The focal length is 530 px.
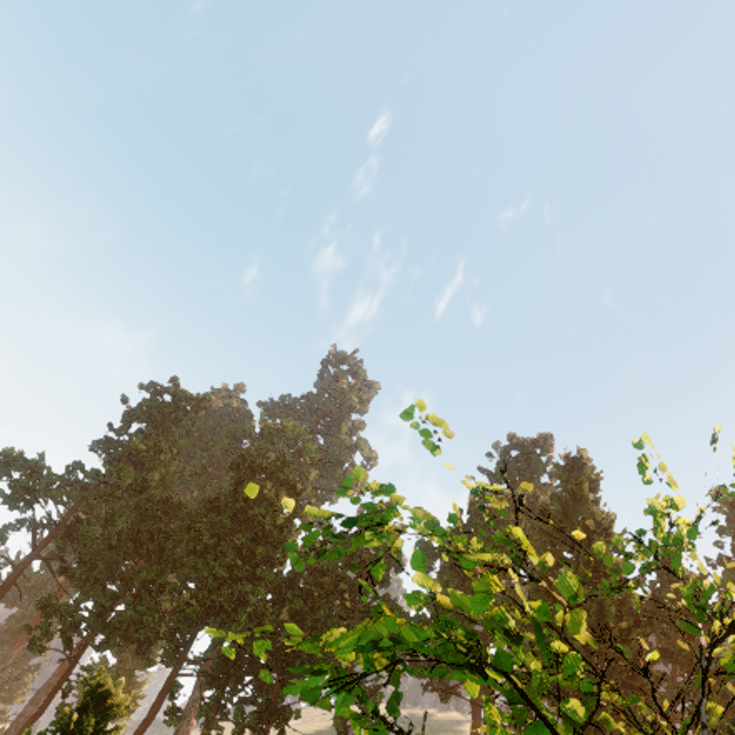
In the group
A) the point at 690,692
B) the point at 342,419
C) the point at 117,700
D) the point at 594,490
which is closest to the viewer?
the point at 117,700

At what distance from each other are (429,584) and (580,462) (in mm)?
42455

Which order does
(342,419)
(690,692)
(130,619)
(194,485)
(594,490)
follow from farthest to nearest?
(342,419), (194,485), (594,490), (130,619), (690,692)

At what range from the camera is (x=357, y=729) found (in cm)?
600

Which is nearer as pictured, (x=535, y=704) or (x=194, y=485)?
(x=535, y=704)

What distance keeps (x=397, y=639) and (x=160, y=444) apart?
48.4m

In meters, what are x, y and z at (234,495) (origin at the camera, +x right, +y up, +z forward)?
(-10.26, -10.40, 42.16)

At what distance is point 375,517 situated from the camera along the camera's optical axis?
6151 millimetres

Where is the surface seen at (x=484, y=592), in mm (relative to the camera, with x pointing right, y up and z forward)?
(1310, -2555, 5709)

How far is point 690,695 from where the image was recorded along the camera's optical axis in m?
27.9

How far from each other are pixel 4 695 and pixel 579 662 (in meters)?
87.1

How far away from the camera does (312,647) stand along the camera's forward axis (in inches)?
202

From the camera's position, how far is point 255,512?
40.5 meters

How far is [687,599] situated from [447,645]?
2.97 metres

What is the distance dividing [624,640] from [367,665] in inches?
1339

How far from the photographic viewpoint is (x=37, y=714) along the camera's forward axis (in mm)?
35412

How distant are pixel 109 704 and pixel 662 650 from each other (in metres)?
30.4

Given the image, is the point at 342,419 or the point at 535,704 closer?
the point at 535,704

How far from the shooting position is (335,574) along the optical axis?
44.0m

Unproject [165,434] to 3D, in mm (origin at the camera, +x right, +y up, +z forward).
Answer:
(-18060, -6508, 49834)

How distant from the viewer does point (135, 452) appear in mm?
45998

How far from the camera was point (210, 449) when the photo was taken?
63337 millimetres
